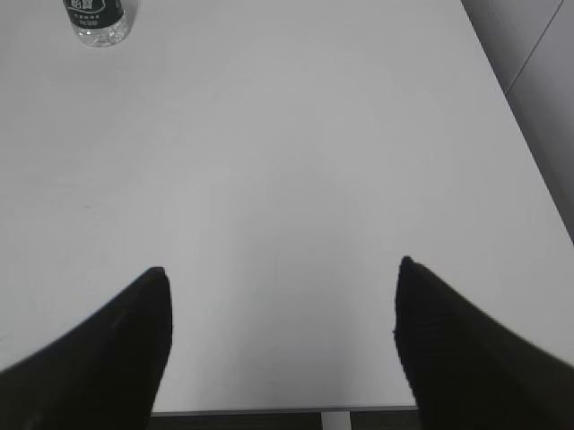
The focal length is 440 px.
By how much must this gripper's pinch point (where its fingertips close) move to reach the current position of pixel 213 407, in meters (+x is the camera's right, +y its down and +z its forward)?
(-0.051, 0.118, 0.183)

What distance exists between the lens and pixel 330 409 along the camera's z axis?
0.31m

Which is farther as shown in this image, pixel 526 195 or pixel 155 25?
pixel 155 25

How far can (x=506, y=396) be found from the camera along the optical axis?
0.219 ft

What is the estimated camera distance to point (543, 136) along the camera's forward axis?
488mm

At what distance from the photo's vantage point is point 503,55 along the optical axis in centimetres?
56.0

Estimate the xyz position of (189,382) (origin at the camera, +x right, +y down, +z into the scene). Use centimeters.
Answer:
(-7.0, 13.0, 31.1)

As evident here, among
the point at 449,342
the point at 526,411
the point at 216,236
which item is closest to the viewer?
the point at 526,411

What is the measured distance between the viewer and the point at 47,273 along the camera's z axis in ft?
1.15

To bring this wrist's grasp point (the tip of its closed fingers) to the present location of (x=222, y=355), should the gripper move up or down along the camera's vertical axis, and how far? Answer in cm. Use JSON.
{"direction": "down", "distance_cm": 8.9}

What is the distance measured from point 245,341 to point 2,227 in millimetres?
227

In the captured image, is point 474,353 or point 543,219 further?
point 543,219

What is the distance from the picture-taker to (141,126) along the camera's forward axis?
0.45m

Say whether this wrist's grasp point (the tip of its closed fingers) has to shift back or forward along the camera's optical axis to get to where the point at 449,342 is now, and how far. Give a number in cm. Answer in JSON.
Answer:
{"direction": "back", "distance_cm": 3.3}

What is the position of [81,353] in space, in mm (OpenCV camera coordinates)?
(-36, 27, 78)

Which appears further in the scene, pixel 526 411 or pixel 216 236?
pixel 216 236

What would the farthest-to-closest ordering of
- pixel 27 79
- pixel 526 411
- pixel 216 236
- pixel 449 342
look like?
1. pixel 27 79
2. pixel 216 236
3. pixel 449 342
4. pixel 526 411

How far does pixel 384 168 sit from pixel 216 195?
0.546 feet

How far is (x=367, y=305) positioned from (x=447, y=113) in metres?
0.25

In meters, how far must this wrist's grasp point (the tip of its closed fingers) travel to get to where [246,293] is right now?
0.24

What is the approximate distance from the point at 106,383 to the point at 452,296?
0.238 ft

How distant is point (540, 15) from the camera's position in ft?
1.61

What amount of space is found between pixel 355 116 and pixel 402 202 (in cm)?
11.7

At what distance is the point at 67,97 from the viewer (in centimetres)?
46.1

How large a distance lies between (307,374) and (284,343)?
2.7 centimetres

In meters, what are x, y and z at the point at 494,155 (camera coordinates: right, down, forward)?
(0.211, -0.045, 0.456)

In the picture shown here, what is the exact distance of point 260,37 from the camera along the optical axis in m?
0.54
